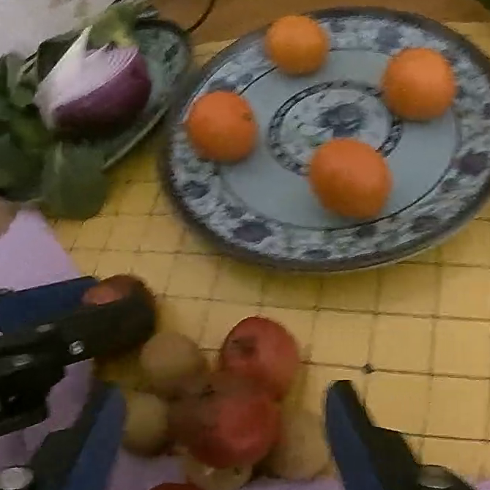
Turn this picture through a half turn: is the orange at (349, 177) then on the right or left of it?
left
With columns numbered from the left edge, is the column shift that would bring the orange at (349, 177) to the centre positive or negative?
negative
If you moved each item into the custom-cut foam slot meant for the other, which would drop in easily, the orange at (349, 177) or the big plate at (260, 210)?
the orange
